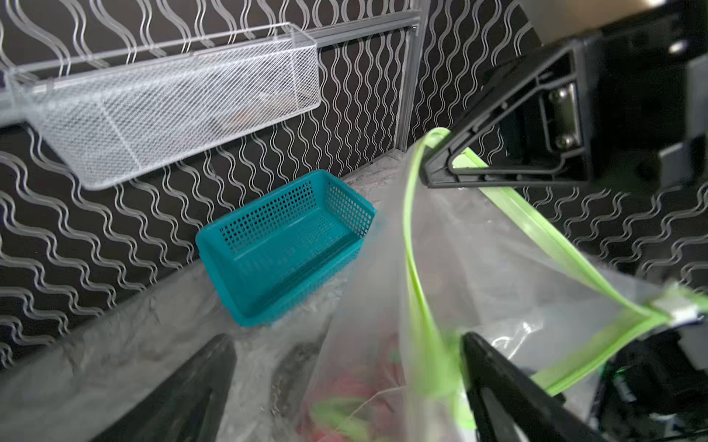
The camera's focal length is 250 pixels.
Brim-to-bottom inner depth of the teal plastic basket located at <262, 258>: 10.3 cm
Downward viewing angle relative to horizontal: 47 degrees
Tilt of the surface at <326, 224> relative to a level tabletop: 1 degree
